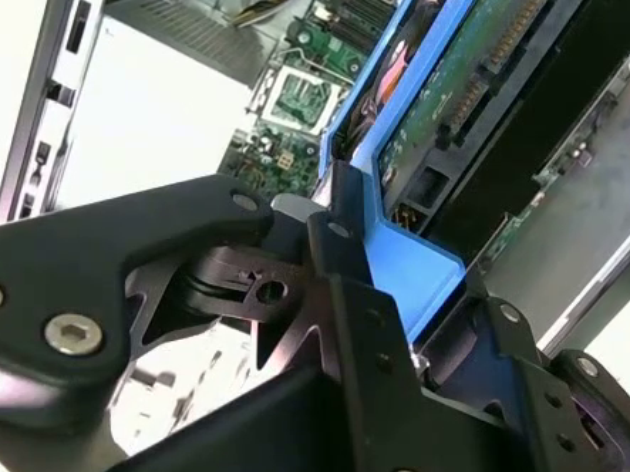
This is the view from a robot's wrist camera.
Prompt: Estimate depth: the point at [268, 46]. Measure in inches. Just the number.
Response: 16.5

Prompt: Seen from the camera, which is farther off, the point at [499, 435] or the point at [596, 249]?
Response: point at [596, 249]

Prompt: How much distance separates the camera from the point at [88, 300]? Measure in inches. Just the number.
Response: 2.9

Prompt: Verify: the point at [130, 73] has smaller depth from the camera than the point at [196, 320]. (yes/no)
Response: no

Prompt: What's the range from the camera to the point at [57, 97]? Measure in inches. Just the number.
Response: 11.7

Prompt: What is the direct line distance between the point at [130, 73] and the point at [268, 46]? Measure in inches. Just the number.
Response: 5.8

